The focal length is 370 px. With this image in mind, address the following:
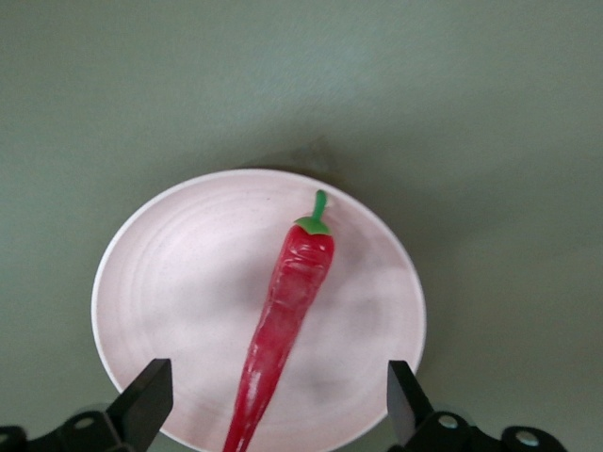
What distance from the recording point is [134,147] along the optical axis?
0.687 ft

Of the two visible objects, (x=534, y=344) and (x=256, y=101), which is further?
(x=534, y=344)

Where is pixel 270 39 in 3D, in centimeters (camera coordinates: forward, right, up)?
(19.3, -1.8, 10.2)

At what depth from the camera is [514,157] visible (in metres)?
0.21

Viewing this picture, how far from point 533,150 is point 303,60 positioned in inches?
5.53

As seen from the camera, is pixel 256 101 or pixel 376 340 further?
pixel 376 340

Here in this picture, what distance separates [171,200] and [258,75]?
0.08 meters

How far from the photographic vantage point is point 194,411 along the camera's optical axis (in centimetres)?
24.1

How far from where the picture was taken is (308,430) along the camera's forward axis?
244 millimetres

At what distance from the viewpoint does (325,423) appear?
0.24m

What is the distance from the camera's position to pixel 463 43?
19.3 centimetres

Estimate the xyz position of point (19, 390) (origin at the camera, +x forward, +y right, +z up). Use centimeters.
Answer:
(25.8, -20.3, -11.4)

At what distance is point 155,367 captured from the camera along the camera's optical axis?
5.46 inches

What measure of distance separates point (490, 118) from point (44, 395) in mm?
347

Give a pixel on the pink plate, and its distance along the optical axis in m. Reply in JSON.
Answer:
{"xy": [178, 283], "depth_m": 0.225}

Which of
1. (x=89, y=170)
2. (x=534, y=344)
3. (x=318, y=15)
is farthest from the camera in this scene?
(x=534, y=344)

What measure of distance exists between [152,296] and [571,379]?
0.29 m

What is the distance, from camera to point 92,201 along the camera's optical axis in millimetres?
219
